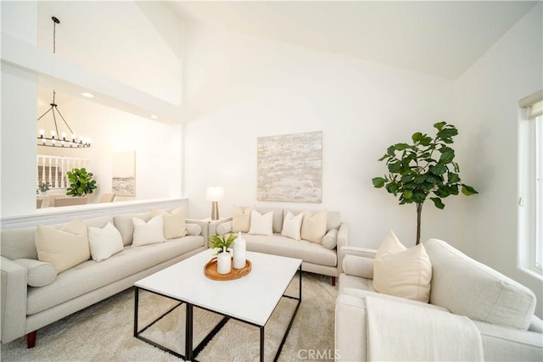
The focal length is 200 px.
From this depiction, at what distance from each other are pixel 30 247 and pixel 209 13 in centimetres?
379

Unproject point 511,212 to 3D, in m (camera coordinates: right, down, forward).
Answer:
(2.09, 0.27, 1.72)

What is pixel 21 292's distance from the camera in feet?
4.45

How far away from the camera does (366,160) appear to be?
2.88m

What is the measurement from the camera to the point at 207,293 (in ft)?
4.58

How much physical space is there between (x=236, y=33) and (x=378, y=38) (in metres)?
2.49

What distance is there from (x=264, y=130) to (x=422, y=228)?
2786mm

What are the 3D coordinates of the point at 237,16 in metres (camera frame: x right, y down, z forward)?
(-0.50, -2.43, 2.91)

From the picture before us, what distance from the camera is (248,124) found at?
11.8ft

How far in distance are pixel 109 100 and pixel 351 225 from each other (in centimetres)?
398

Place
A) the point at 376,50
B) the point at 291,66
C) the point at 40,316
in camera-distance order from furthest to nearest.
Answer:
the point at 291,66 > the point at 376,50 > the point at 40,316

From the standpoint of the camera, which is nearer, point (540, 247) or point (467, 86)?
point (540, 247)

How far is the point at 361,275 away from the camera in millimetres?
1718

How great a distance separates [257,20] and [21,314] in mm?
3845

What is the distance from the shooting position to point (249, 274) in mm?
1695

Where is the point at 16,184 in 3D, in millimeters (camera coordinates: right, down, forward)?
(-2627, 35, 2027)

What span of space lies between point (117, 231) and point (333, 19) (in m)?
3.50

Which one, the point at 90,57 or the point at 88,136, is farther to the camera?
the point at 88,136

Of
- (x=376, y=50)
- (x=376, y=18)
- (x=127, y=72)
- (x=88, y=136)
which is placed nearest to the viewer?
(x=376, y=18)

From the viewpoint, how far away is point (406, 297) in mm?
1204

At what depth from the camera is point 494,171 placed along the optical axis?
190cm

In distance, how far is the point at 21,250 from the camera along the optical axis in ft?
5.52
